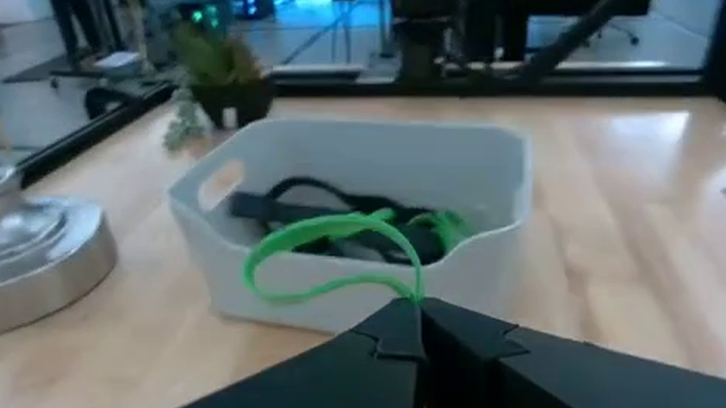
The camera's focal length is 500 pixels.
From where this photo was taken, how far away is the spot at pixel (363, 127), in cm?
36.1 cm
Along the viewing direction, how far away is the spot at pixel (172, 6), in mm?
4183 mm
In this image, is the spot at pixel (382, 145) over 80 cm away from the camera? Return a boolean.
false
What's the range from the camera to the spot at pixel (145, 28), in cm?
388.0 cm
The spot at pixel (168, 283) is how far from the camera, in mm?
342 mm
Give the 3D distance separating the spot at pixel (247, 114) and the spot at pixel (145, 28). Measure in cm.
382.0 cm
